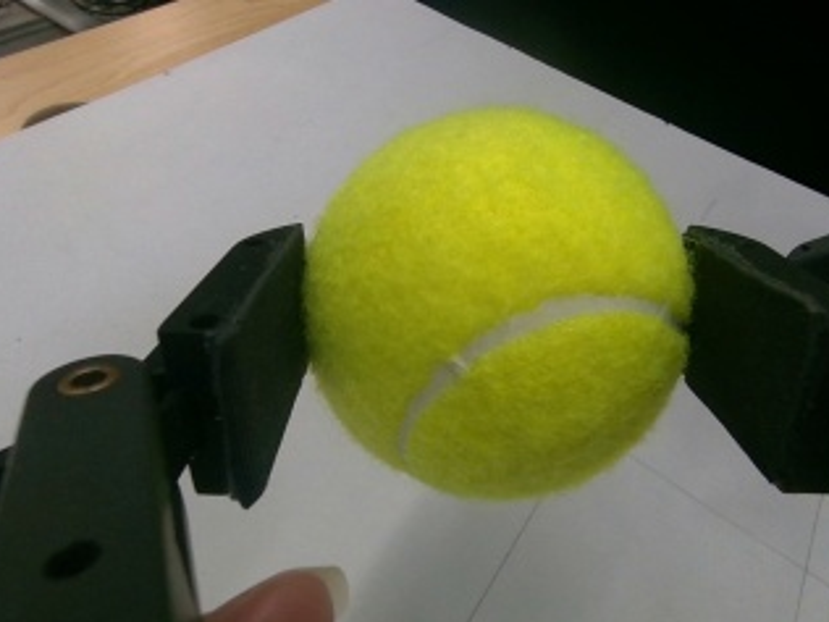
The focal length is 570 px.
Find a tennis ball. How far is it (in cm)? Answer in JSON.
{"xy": [499, 282], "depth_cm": 6.6}
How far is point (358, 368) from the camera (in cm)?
7.4
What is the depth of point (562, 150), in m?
0.075
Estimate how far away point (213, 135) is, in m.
0.301
